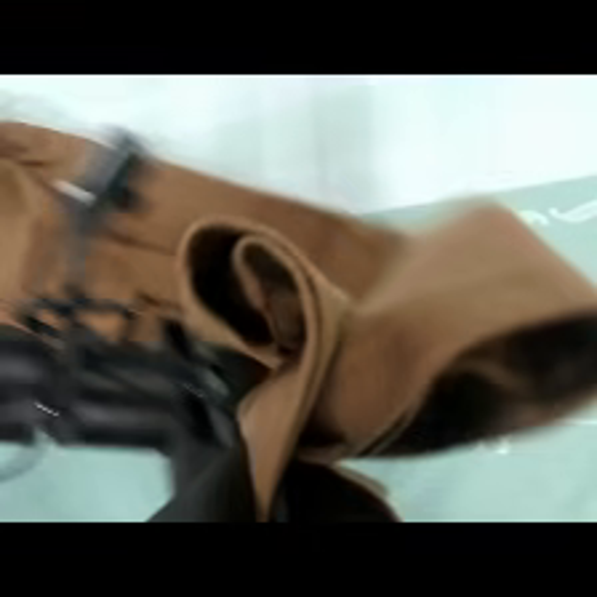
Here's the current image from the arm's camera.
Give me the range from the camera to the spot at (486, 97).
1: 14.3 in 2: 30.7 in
1: 14.3 in
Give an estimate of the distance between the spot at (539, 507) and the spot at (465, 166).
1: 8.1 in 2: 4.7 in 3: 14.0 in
1: 8.1 in
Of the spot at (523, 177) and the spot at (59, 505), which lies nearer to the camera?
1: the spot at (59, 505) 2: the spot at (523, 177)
2: the spot at (523, 177)
